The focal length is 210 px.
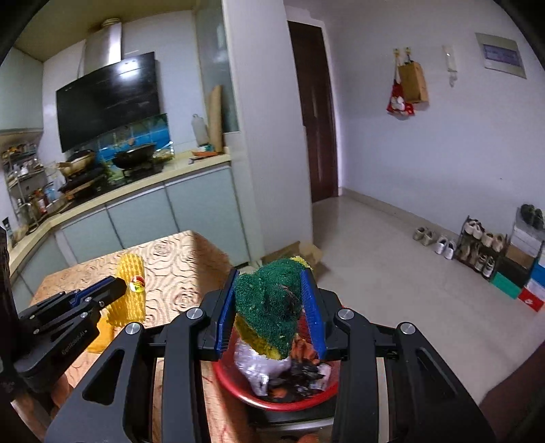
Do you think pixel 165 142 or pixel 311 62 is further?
pixel 311 62

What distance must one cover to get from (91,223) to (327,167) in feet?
7.242

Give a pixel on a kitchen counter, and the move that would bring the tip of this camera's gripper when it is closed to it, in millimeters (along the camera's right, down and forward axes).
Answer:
(143,183), offset (-664, -246, 809)

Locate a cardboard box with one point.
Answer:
(306, 256)

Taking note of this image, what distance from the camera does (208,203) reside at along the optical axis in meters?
1.148

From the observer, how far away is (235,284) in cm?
10.2

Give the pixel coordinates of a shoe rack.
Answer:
(483, 248)

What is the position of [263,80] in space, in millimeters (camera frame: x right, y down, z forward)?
(-30, -630, 766)

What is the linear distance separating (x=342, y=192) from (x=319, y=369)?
2312 millimetres

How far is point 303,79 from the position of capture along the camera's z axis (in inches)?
66.94

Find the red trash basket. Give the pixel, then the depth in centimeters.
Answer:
(238, 388), 19.3 centimeters

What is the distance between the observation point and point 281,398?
0.247 metres

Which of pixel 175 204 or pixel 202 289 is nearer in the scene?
pixel 202 289

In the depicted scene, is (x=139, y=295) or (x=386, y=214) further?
(x=386, y=214)

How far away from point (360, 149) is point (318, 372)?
2.102 metres

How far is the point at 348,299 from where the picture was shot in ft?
3.533

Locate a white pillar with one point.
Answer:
(266, 136)

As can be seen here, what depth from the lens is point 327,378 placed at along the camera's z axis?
0.911 ft

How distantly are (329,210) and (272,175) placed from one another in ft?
4.143

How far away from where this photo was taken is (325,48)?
63.66 inches

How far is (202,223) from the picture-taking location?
46.15 inches

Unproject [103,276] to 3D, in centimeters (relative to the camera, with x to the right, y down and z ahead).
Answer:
(-43.9, 13.8, 40.7)
